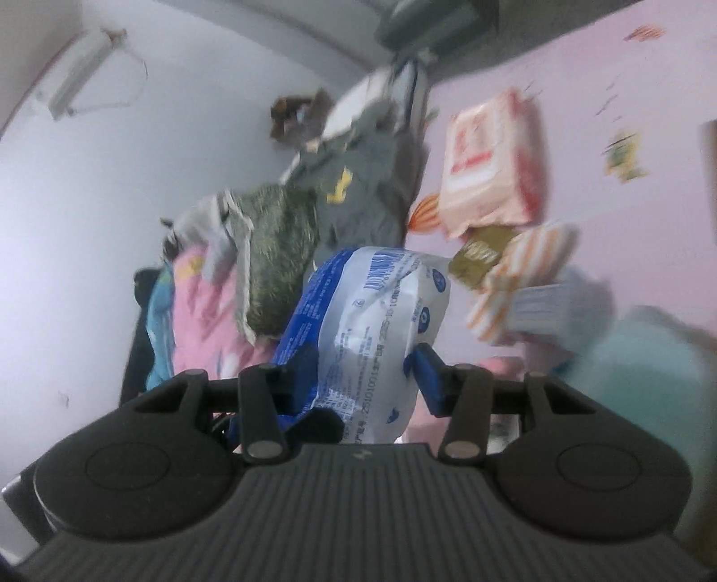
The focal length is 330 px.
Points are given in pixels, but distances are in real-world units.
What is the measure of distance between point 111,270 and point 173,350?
1372 millimetres

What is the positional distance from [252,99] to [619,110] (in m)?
3.058

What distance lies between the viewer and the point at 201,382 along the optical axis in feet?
0.261

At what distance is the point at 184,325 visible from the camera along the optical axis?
1017mm

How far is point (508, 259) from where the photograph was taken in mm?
284

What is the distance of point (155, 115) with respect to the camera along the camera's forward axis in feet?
7.027

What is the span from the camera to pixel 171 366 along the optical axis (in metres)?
1.232

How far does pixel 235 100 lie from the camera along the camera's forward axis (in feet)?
8.315

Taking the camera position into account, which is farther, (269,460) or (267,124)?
(267,124)

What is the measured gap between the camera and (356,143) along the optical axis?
547 mm

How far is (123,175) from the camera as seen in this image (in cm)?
202.3

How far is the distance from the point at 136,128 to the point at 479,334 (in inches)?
116.70

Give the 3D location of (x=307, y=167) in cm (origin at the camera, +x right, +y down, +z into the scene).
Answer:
(-16.1, -30.2, 86.4)

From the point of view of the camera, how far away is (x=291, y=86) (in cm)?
245.4

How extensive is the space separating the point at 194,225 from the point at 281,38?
5.648 feet

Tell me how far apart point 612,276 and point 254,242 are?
0.663 m

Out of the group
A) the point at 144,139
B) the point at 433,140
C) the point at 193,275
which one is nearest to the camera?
the point at 433,140

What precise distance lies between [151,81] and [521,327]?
321.9 cm

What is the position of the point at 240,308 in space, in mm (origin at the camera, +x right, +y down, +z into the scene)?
(-243, 59, 611)

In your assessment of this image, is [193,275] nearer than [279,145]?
Yes

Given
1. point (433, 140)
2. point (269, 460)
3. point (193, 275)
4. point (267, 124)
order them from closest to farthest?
point (269, 460)
point (433, 140)
point (193, 275)
point (267, 124)

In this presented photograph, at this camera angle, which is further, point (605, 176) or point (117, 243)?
point (117, 243)

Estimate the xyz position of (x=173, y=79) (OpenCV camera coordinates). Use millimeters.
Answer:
(-1697, -1751, 2179)
